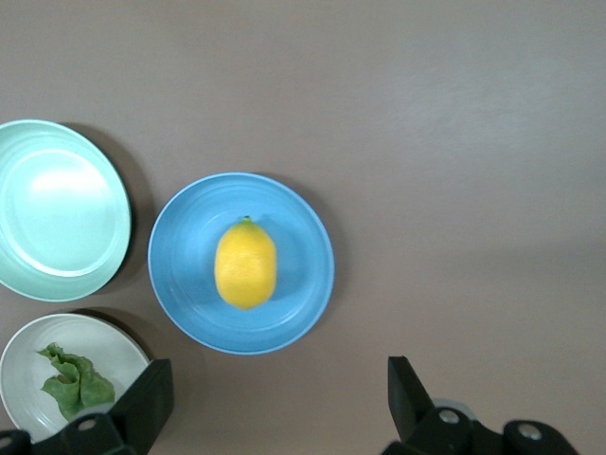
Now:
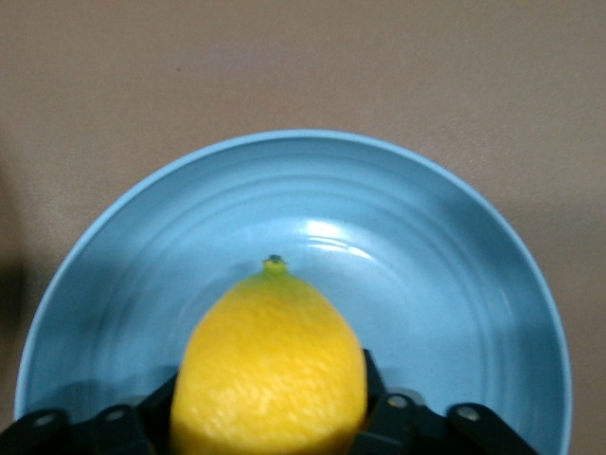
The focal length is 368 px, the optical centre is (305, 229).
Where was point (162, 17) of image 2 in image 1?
[198, 116]
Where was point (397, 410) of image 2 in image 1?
on the gripper
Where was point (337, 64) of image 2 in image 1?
[266, 134]
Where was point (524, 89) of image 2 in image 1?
[348, 143]
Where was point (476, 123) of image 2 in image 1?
[326, 158]
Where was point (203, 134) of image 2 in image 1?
[214, 163]
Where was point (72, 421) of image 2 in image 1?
on the gripper
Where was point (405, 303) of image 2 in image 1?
[290, 231]
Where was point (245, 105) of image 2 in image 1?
[230, 152]
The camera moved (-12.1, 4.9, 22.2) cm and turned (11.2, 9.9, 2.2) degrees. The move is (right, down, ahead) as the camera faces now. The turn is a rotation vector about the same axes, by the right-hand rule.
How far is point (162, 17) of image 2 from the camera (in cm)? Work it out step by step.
Same point in image 1: (198, 116)
Lens distortion: small
With the camera's turn undone = (198, 116) rotated by (-11.2, -9.9, -2.2) degrees = (127, 192)
Disparity in y = 192 − 17 = 175 px
Pixels from centre = 192 − 229 = -37 px
Depth = (focal length × move down − pixels from centre × move ahead) ÷ disparity = (368 × 4.9 − (-37) × 22.2) ÷ 175 = (1803.2 − (-821.4)) ÷ 175 = 2624.6 ÷ 175 = 15.0 cm
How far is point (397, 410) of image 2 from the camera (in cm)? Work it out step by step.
Same point in image 1: it moves with the camera, so can't triangulate
Depth ≈ 10.5 cm
